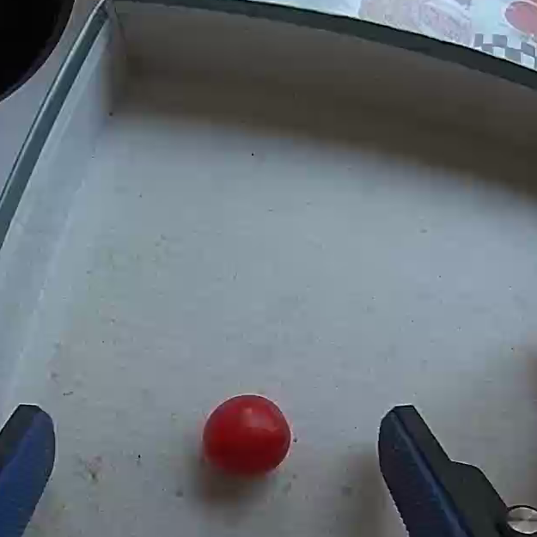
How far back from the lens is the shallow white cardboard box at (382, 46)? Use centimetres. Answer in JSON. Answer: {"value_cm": 13.7}
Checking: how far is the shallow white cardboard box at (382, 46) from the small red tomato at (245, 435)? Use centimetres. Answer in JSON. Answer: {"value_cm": 11.1}
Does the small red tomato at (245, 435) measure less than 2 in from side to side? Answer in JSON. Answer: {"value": true}
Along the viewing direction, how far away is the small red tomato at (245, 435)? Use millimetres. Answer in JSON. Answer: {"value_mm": 118}
